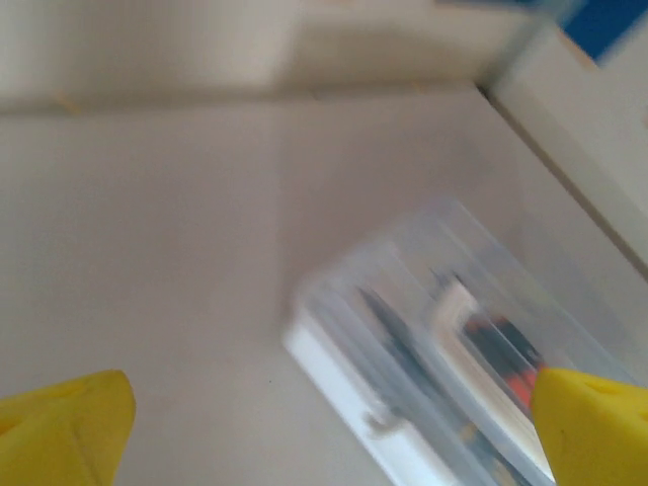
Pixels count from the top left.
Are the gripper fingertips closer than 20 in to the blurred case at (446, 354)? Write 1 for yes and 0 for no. 1
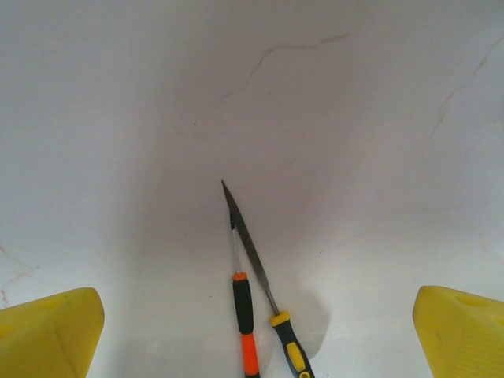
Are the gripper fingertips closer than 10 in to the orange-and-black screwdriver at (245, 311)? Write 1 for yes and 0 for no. 1
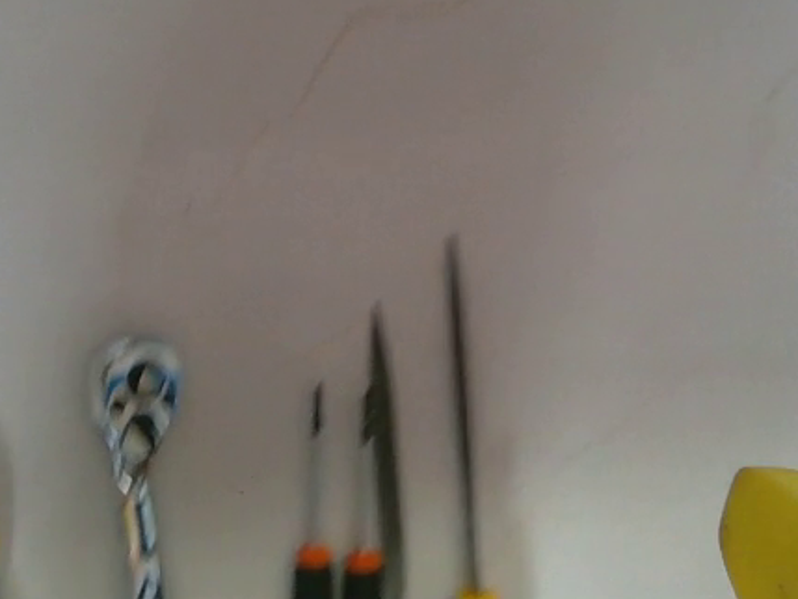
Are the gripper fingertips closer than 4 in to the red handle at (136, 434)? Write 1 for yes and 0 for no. 0
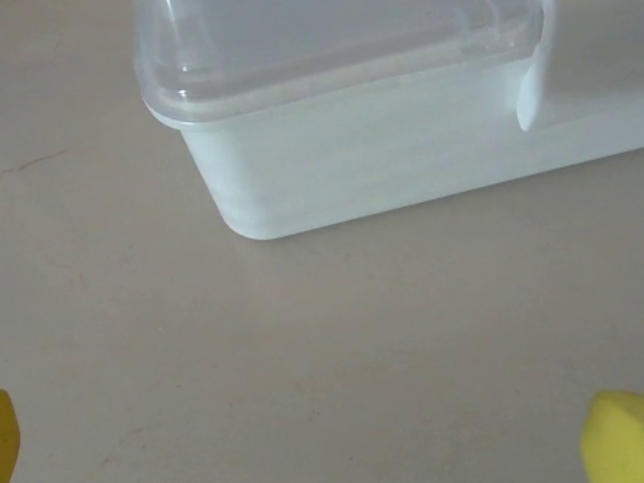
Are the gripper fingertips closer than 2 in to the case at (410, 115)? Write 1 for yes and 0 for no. 0
